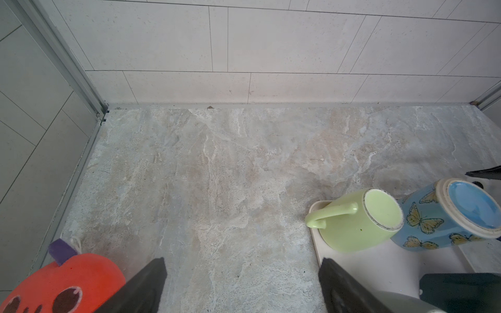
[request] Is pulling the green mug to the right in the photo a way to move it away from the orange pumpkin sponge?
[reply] yes
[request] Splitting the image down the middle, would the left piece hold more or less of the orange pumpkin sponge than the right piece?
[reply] more
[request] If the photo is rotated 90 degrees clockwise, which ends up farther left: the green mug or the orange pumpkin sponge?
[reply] the orange pumpkin sponge
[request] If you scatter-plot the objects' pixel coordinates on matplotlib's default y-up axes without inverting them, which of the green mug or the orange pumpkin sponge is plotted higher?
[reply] the orange pumpkin sponge
